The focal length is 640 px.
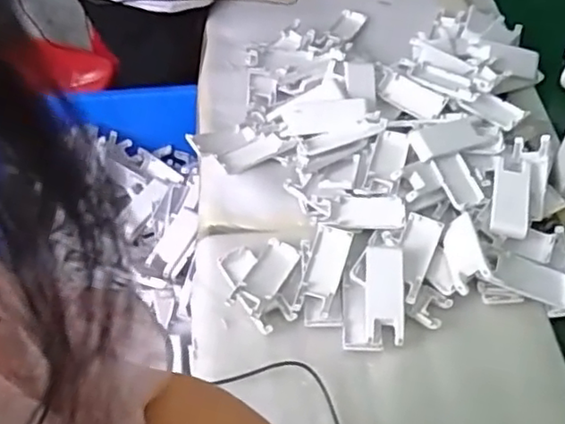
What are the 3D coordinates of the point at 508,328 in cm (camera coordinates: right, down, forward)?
(22.9, 11.8, 65.3)

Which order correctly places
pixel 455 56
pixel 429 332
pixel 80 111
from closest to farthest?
pixel 429 332, pixel 455 56, pixel 80 111

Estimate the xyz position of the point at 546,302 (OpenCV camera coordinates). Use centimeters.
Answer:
(26.8, 9.2, 65.4)

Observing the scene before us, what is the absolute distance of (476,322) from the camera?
65.6cm

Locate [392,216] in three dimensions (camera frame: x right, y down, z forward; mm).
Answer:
(121, 5, 707)

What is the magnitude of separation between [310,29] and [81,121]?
37.9 centimetres

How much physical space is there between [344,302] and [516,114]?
1.026ft

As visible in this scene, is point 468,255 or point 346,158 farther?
point 346,158

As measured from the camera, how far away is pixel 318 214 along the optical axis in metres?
0.72

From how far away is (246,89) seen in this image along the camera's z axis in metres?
0.86

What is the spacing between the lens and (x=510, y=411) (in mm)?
596

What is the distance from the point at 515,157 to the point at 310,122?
241 millimetres

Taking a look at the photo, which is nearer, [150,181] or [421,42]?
[421,42]

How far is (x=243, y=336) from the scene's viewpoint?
2.139 feet

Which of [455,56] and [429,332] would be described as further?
[455,56]

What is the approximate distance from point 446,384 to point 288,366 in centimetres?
15.2

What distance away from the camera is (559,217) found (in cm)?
72.6

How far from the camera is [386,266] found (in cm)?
66.4

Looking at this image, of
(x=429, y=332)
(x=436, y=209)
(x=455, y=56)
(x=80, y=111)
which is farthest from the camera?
(x=80, y=111)

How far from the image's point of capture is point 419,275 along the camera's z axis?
25.93 inches

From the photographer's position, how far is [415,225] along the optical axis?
2.277 ft

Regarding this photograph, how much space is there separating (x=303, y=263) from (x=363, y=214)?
0.09 m

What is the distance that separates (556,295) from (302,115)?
0.35 meters
